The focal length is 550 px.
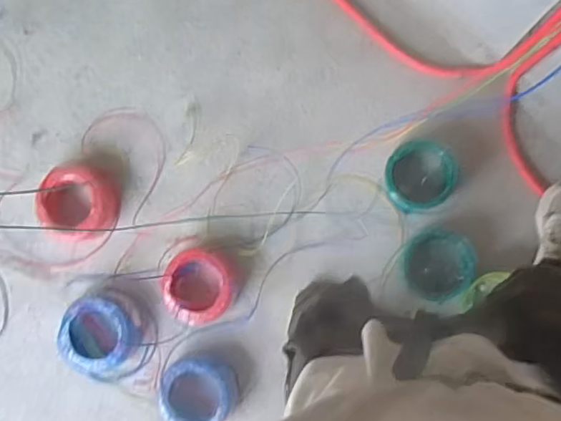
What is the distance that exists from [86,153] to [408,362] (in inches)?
48.48

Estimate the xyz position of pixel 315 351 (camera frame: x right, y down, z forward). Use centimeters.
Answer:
(4.4, 17.6, 68.4)

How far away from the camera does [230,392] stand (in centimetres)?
143.2

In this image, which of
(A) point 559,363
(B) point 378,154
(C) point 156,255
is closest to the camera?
(A) point 559,363

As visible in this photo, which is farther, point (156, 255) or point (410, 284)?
point (156, 255)

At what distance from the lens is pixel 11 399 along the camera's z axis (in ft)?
5.26

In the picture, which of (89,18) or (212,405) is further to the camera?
(89,18)

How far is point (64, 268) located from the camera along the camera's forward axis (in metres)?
1.58

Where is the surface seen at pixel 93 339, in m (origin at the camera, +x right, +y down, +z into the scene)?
(-0.511, 0.352, 1.496)

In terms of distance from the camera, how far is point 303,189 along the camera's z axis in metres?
1.42

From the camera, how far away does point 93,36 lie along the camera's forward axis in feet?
5.25

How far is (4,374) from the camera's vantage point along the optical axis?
1.61 metres

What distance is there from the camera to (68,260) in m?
1.56

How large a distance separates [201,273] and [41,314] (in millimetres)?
537

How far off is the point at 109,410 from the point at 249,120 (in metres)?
0.91

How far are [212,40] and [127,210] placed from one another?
1.750 feet

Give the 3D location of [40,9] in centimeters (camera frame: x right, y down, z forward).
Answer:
(-70.5, -59.0, 161.0)

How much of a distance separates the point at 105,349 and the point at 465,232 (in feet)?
3.25

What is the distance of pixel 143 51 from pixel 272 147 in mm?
481

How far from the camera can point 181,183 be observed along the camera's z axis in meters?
1.52

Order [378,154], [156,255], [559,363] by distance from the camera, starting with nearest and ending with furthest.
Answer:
[559,363] → [378,154] → [156,255]

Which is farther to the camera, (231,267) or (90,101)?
(90,101)

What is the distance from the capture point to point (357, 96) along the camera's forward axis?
147.6 centimetres
